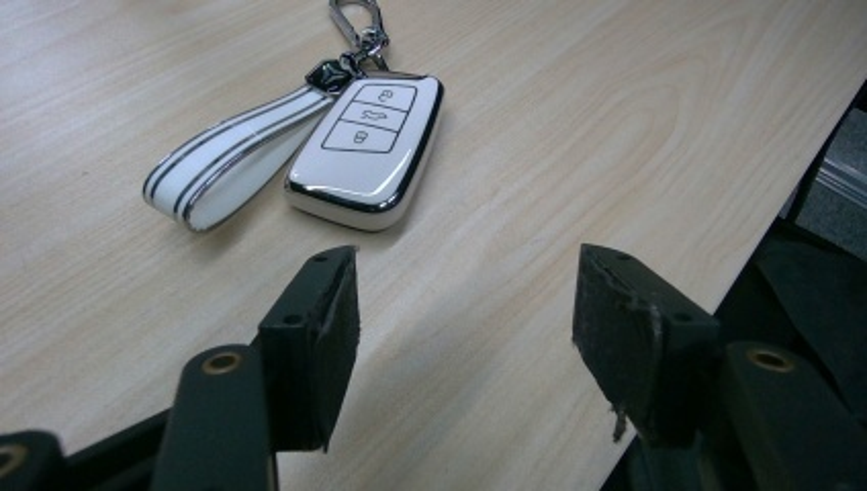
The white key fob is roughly 0.039 m across.
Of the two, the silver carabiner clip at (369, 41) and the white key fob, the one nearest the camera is the white key fob.
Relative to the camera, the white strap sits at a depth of 0.132 m.
